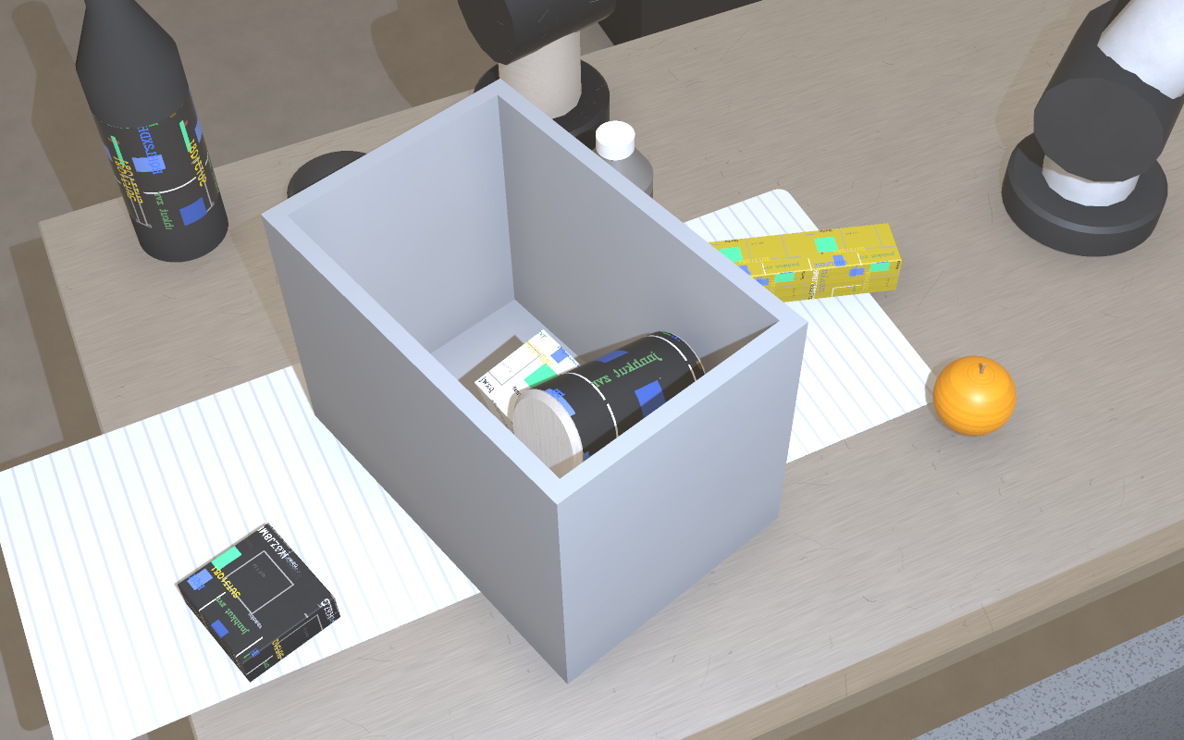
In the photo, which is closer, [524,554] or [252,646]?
[524,554]

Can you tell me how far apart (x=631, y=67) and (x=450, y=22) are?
1.28 meters

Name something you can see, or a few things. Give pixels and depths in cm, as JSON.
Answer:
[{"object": "can", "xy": [602, 399], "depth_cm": 93.3}]

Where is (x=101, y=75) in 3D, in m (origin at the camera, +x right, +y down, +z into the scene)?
(-0.361, -0.216, 1.091)

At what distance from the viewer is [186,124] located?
115.2 cm

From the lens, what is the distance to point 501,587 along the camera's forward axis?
99.6 cm

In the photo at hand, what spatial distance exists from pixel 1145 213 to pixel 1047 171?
85mm

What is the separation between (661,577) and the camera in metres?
0.99

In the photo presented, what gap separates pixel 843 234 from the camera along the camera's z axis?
1200mm

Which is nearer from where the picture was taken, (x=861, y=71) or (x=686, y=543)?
(x=686, y=543)

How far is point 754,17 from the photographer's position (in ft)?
4.69

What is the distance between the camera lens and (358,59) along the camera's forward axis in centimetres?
253.4

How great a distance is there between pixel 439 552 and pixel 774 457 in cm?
25.0

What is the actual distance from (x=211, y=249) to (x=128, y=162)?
0.12m

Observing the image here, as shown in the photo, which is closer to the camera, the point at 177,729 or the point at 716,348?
the point at 716,348

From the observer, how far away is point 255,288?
4.011 feet

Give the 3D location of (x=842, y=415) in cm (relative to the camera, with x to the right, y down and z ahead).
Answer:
(19.1, 3.5, 113.3)

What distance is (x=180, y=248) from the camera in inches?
48.41
